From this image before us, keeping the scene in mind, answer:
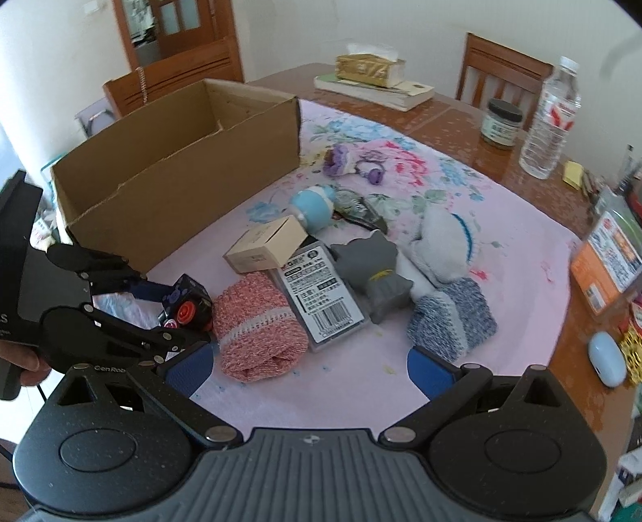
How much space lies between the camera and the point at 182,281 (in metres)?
0.243

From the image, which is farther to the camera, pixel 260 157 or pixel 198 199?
pixel 260 157

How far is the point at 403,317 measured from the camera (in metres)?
0.255

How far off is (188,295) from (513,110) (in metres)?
0.573

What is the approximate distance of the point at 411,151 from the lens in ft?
1.415

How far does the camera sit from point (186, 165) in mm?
263

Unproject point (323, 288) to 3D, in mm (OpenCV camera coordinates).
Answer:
(2, 23, 255)

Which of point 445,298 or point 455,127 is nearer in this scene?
point 445,298

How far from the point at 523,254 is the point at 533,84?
103.1 cm

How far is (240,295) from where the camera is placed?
235mm

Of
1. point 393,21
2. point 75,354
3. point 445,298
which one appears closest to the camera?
point 75,354

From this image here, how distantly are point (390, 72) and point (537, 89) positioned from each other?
30.89 inches

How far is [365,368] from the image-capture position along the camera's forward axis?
8.94 inches

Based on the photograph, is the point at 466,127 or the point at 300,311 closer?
the point at 300,311

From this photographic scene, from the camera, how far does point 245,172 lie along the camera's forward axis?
33.3 centimetres

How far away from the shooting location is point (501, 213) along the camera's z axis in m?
0.341

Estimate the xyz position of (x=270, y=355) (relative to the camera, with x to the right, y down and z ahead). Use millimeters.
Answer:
(-36, 67, 207)

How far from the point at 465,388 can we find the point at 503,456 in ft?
0.106

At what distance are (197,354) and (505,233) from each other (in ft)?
1.155

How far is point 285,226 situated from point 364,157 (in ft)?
0.741

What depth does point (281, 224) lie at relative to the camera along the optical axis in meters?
0.243

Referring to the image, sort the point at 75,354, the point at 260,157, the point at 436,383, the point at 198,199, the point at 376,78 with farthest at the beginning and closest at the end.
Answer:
1. the point at 376,78
2. the point at 260,157
3. the point at 198,199
4. the point at 75,354
5. the point at 436,383

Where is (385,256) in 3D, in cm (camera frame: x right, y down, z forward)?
(5.4, -0.4, 25.3)
